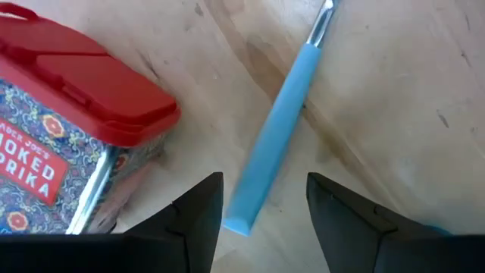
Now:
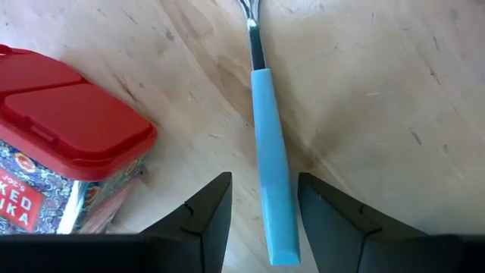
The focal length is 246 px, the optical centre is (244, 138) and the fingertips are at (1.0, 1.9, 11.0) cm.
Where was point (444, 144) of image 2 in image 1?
[471, 127]
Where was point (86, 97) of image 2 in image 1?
[112, 68]
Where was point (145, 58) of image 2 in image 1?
[171, 33]
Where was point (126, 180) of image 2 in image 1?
[148, 158]
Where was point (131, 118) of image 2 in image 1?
[155, 93]
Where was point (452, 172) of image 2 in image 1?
[479, 156]
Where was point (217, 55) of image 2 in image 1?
[247, 32]
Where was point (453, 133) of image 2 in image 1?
[481, 116]
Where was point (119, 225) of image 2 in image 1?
[130, 211]
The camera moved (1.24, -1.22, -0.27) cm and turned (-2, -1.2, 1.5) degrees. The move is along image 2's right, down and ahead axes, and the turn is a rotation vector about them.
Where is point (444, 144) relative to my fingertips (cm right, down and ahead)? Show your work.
In image 1: (471, 127)
Lens distortion: small
Without the rotation = (471, 127) rotated by (2, 1.2, -1.5) degrees = (481, 112)
Shift in x = 481 − 444 = 37 px
Pixels from centre = 481 − 244 = 237 px
Depth = (focal length × move right − pixels from centre × move ahead) / shift = (246 × 1.24 − 237 × (-0.27)) / 37 = (305.04 − (-63.99)) / 37 = 369.03 / 37 = 10.0 cm
Right of the camera = (x − centre x) × depth / focal length = (444 − 244) × 10.0 / 246 = 8.1 cm
Down from the camera = (y − centre y) × depth / focal length = (144 − 138) × 10.0 / 246 = 0.2 cm
Offset = (right, down, depth) − fingertips = (8.1, 0.2, 10.0) − (1.0, 1.9, 11.0) = (7.1, -1.7, -1.0) cm
If I closed now, would that point be between the fingertips? no
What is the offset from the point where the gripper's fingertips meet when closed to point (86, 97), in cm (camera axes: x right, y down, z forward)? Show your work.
In image 1: (112, 68)
Lens distortion: small
Without the rotation = (112, 68) rotated by (2, 1.2, -1.5) degrees = (115, 63)
Shift in y = 63 − 97 = -34 px
Pixels from centre = 63 − 138 = -75 px
Depth = (focal length × move down − pixels from centre × move ahead) / shift = (246 × (-1.22) − (-75) × (-0.27)) / (-34) = (-300.12 − 20.25) / (-34) = -320.37 / (-34) = 9.4 cm
Right of the camera = (x − centre x) × depth / focal length = (86 − 244) × 9.4 / 246 = -6.0 cm
Down from the camera = (y − centre y) × depth / focal length = (97 − 138) × 9.4 / 246 = -1.6 cm
Offset = (right, down, depth) − fingertips = (-6.0, -1.6, 9.4) − (1.0, 1.9, 11.0) = (-7.0, -3.5, -1.6) cm
If I closed now, would that point be between the fingertips? no
